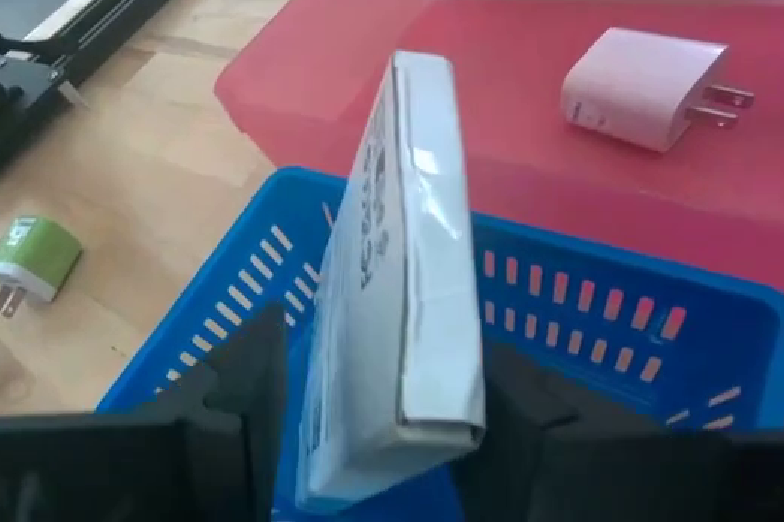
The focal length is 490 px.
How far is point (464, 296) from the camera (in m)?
0.071
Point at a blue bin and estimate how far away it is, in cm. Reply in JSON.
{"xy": [718, 377], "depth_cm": 12.2}
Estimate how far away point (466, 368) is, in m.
0.066
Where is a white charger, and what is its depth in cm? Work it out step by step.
Location: (642, 88)
Edge pixels: (649, 148), (667, 36)
Apparent size = sqrt((667 - 649)**2 + (148 - 36)**2) = 113 px
Actual size ~ 4.5 cm
Distance from the camera = focal length * actual size / apparent size = 490 * 4.5 / 113 = 19.5 cm
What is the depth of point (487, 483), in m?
0.076
